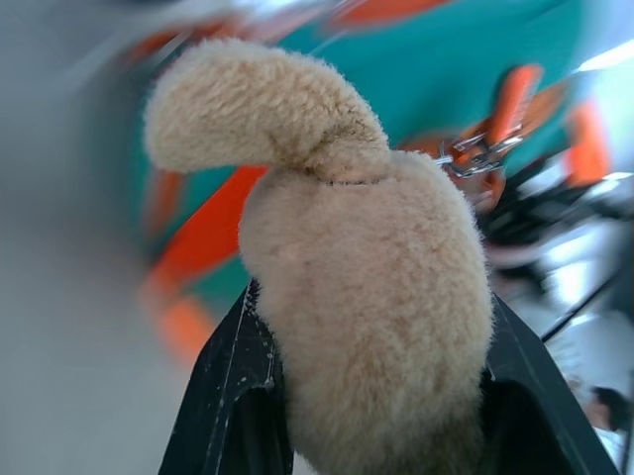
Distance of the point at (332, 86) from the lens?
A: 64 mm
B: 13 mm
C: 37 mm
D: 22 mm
A
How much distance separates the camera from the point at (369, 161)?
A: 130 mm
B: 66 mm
B
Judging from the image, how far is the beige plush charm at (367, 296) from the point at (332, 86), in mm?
34 mm
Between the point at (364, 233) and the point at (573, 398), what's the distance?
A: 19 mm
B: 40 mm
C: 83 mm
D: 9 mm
B
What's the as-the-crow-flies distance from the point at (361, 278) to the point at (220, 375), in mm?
27 mm
